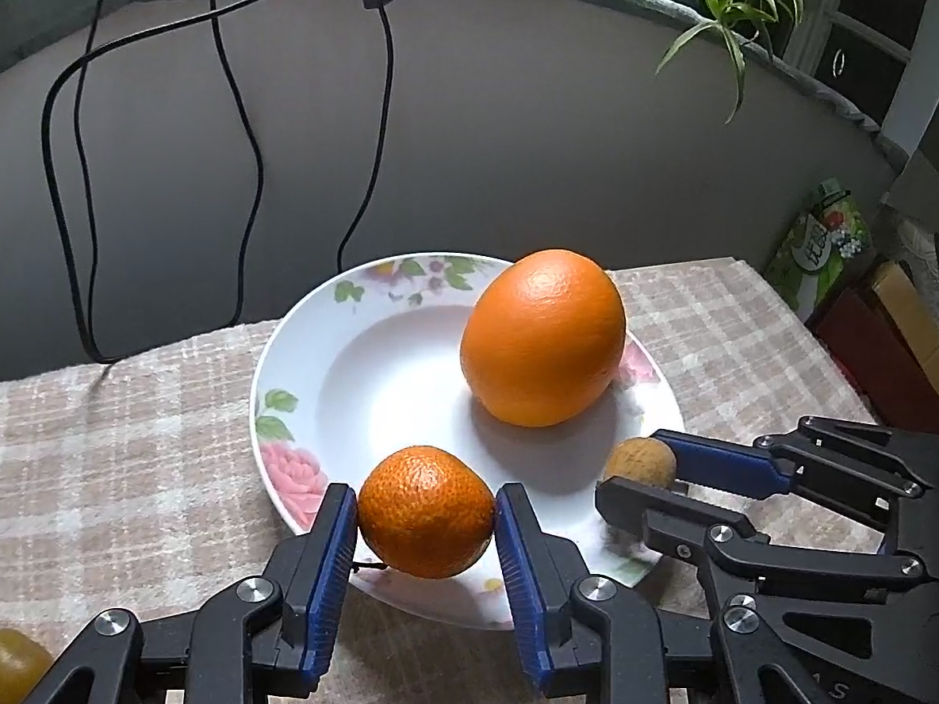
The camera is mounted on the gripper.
Question: If I'm looking through this camera, how far away is the large orange @ (543,341)?
Answer: ~17.3 cm

Question: Any idea how wide the large orange @ (543,341) is?
Answer: ~7.3 cm

